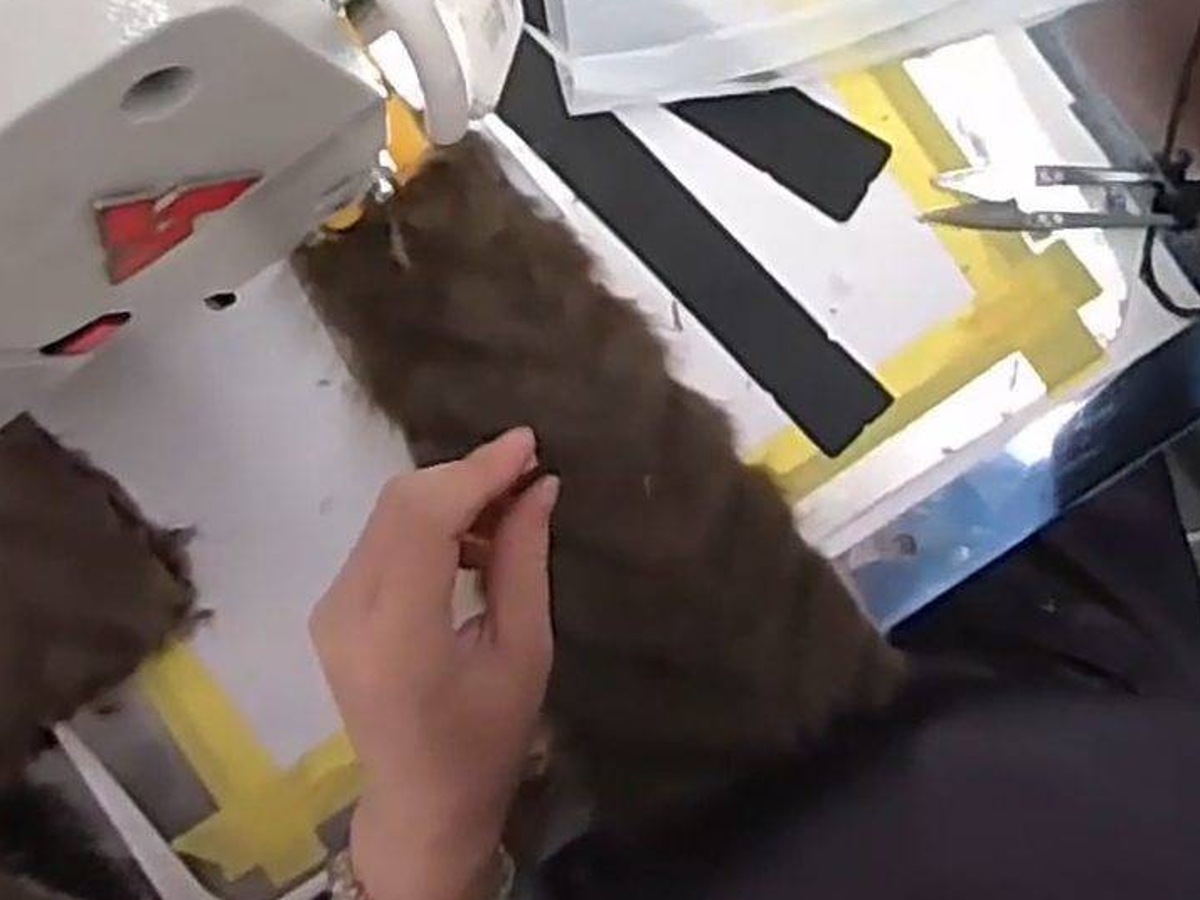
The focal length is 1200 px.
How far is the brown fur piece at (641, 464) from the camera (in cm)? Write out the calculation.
Edge pixels: (413, 173), (765, 764)
Physical size ≈ 24.1 cm
Size in pixels = √((765 - 413)² + (764 - 173)²) = 688 px
Depth = focal length · physical size / size in pixels = 1200 · 24.1 / 688 = 42.0 cm
